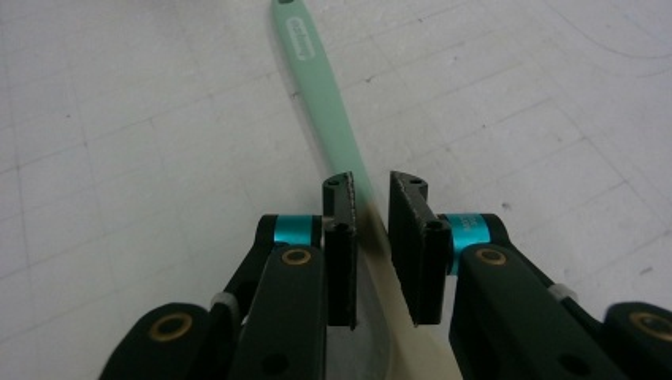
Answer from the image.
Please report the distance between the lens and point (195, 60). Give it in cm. 14.2 cm
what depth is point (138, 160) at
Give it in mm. 123 mm
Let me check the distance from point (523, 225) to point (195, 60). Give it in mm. 139 mm
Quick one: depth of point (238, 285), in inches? 2.7 in
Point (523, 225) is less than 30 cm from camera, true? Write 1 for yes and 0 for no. 1
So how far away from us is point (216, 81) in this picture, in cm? 13.8 cm
